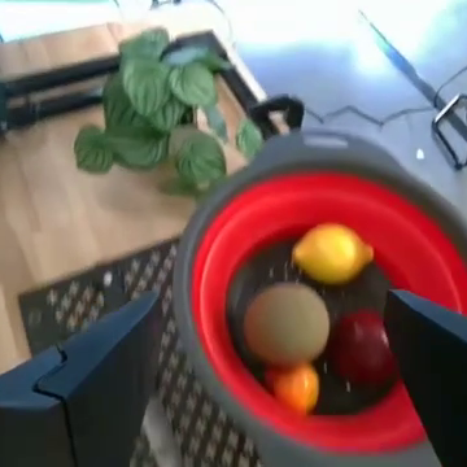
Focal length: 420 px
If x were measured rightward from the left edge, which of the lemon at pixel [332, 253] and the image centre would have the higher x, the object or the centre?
The object

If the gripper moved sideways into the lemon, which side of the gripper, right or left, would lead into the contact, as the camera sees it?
Right

